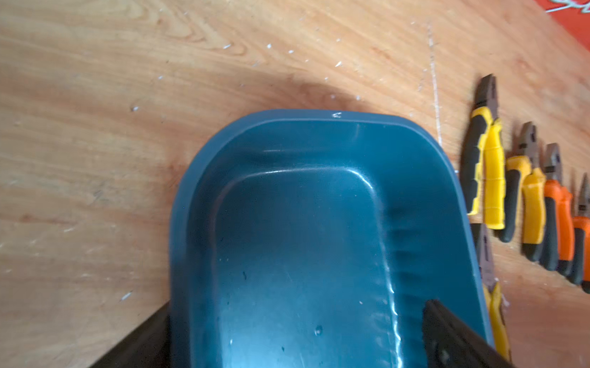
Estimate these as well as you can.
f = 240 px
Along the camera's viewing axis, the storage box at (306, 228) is 170mm out.
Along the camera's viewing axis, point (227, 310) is 144mm out.
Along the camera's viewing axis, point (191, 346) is 84mm out.
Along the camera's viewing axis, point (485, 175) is 269mm out.
